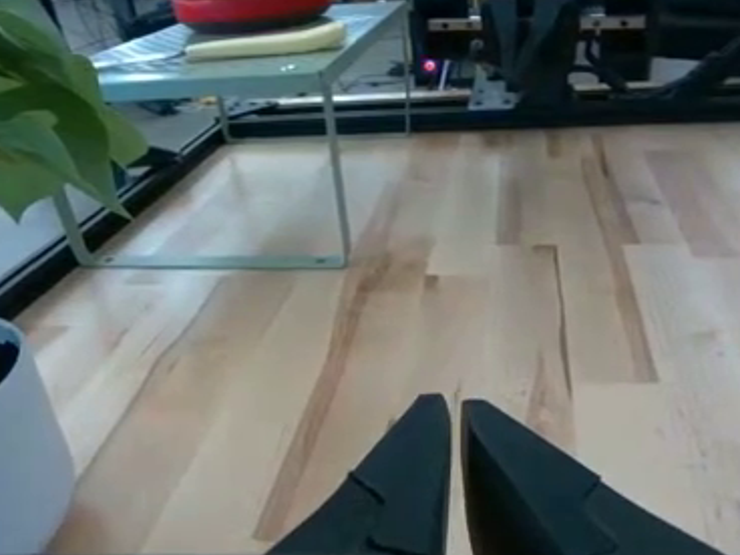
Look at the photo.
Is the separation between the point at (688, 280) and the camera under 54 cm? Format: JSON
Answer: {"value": true}
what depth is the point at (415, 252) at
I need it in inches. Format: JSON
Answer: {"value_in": 17.8}
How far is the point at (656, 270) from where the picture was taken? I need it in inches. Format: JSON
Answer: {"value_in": 15.6}
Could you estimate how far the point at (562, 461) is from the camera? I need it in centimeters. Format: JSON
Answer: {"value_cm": 7.7}
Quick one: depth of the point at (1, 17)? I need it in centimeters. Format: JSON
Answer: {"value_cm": 23.5}
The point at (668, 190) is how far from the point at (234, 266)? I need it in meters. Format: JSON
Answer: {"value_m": 0.329}
